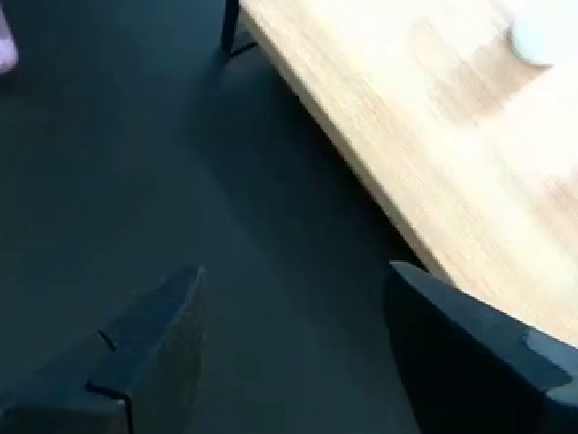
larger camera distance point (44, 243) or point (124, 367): Point (44, 243)
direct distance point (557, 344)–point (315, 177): 9.2 in
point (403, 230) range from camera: 10.3 in
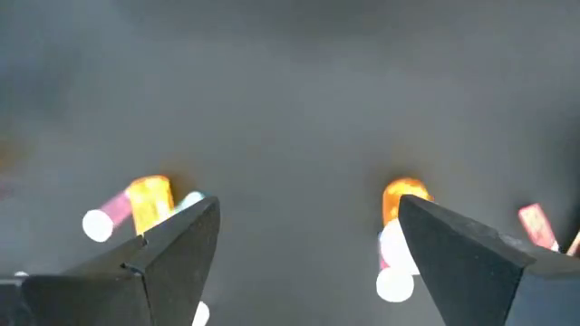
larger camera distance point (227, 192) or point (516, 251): Point (227, 192)
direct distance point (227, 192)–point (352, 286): 6.8 in
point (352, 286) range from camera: 12.9 in
